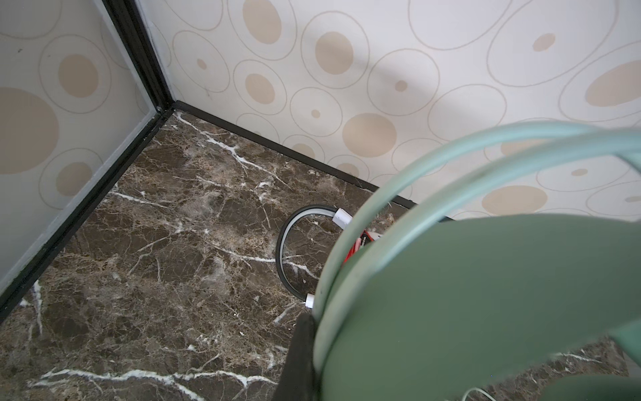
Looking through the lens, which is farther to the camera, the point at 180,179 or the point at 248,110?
the point at 248,110

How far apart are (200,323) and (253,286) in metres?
0.088

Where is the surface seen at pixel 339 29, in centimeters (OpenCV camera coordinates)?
(2.9, -21.7, 30.5)

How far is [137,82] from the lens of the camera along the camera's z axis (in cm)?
43.4

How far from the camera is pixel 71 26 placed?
30.8 cm

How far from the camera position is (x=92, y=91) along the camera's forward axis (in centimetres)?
36.1

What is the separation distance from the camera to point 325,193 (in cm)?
47.6

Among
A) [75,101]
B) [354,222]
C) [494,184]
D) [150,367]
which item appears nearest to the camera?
[494,184]

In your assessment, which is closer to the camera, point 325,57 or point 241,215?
point 325,57

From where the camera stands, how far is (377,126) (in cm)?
41.6

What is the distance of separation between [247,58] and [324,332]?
42.1 cm

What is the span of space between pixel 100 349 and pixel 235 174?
30.2cm

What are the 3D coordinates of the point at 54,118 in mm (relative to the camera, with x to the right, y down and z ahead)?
(-380, -110, 323)

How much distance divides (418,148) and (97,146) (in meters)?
0.588

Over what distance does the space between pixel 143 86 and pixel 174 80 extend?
0.059m

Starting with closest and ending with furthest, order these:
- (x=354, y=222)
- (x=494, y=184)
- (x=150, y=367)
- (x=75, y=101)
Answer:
1. (x=494, y=184)
2. (x=354, y=222)
3. (x=150, y=367)
4. (x=75, y=101)

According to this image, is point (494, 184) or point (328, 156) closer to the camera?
point (494, 184)

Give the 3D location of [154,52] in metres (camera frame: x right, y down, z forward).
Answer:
(-0.296, -0.250, 0.406)

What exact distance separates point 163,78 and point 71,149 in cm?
19.7

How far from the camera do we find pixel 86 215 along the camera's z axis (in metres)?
0.362

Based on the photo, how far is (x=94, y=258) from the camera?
13.18 inches

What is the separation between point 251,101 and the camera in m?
0.448

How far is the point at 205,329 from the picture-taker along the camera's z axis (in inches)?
13.20
